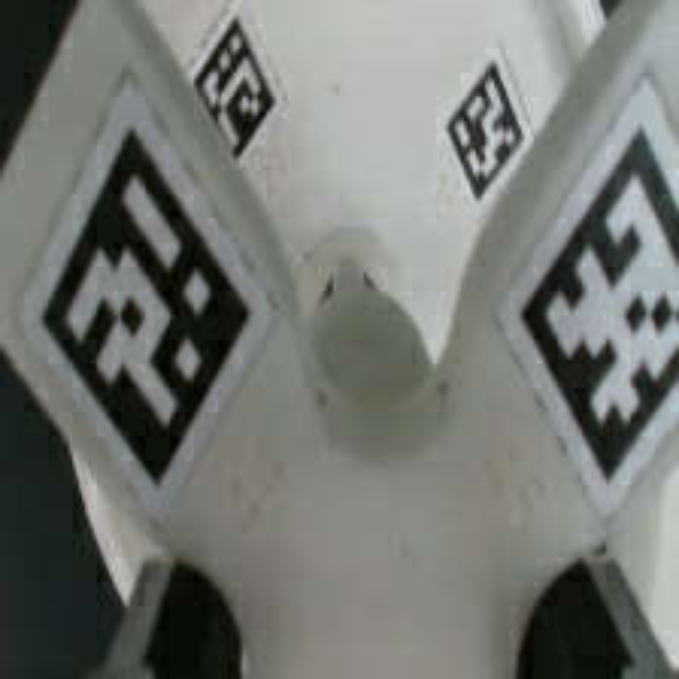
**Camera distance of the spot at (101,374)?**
Roughly 6.4 cm.

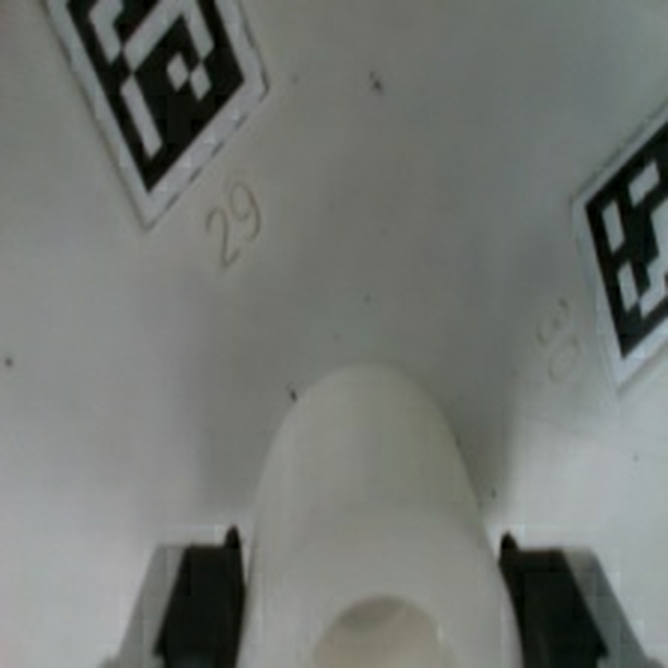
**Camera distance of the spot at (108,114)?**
Roughly 7.6 cm.

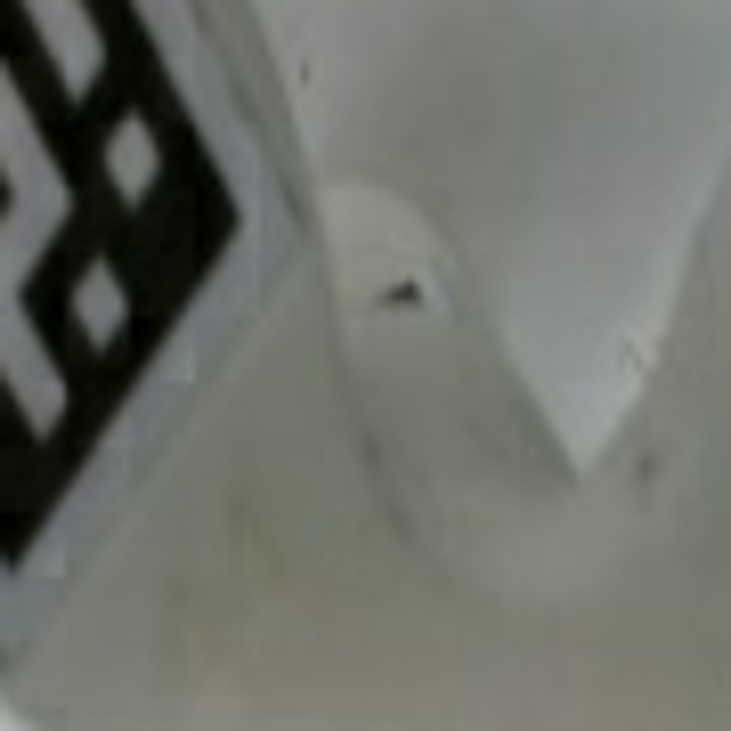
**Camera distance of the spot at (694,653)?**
Roughly 8.3 cm.

